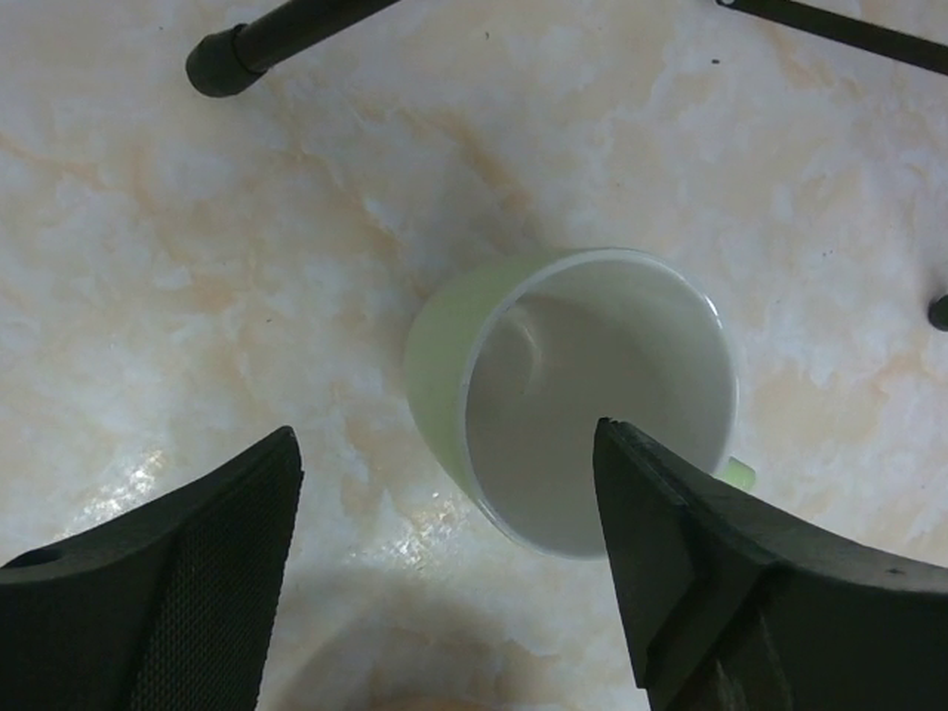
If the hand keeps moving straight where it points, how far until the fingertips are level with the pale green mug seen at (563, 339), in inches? 3.3
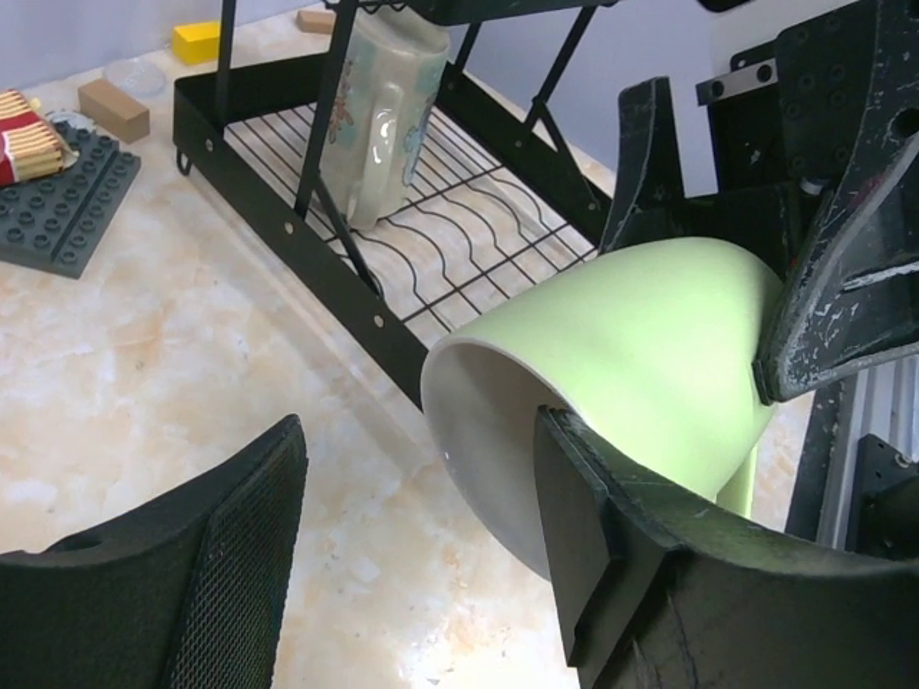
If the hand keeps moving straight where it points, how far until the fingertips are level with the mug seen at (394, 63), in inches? 12.9
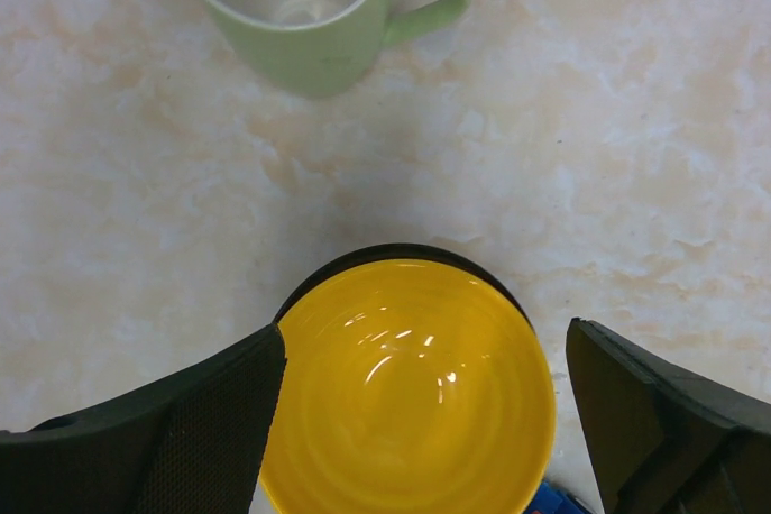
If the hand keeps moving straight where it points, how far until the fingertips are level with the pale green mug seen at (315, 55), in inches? 4.5
